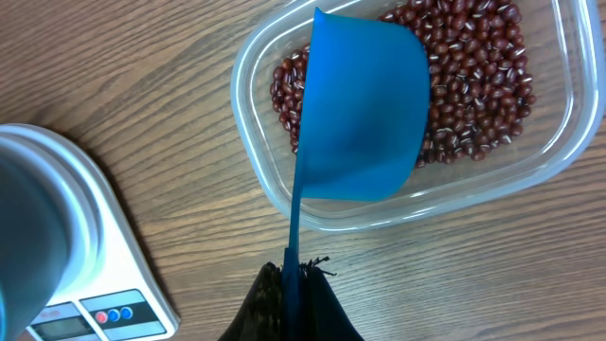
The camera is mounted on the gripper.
camera depth of the point at <377, 230> ... 237 millimetres
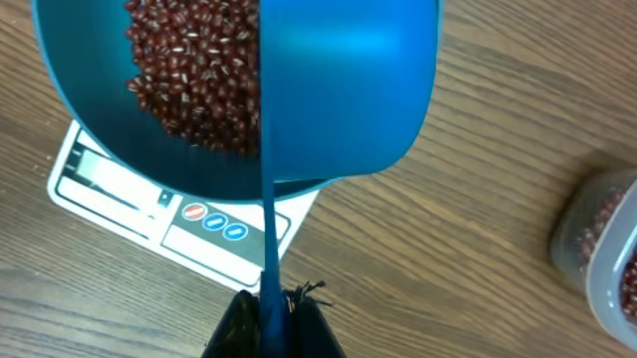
camera depth of the point at <214, 55> ... 208 millimetres
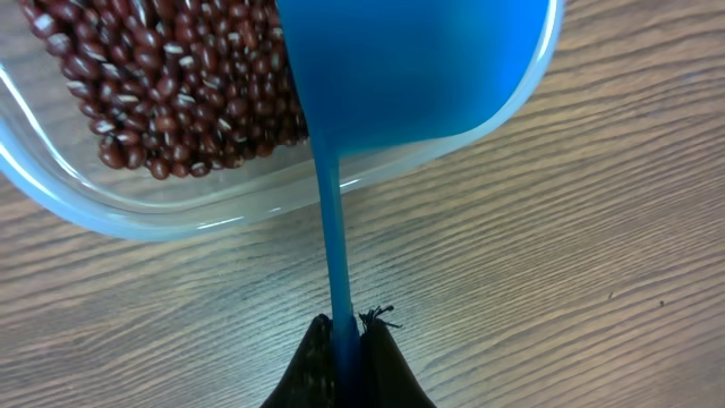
camera depth of the point at <671, 31> ... 191 millimetres
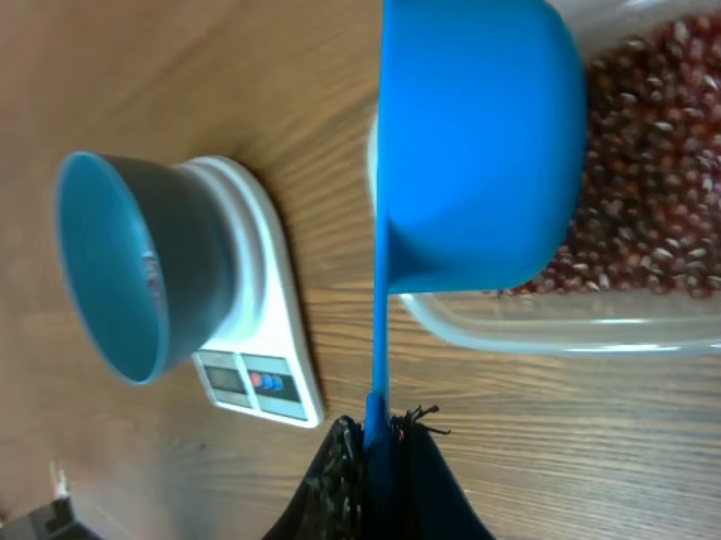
camera depth of the point at <18, 287> ... 937 millimetres
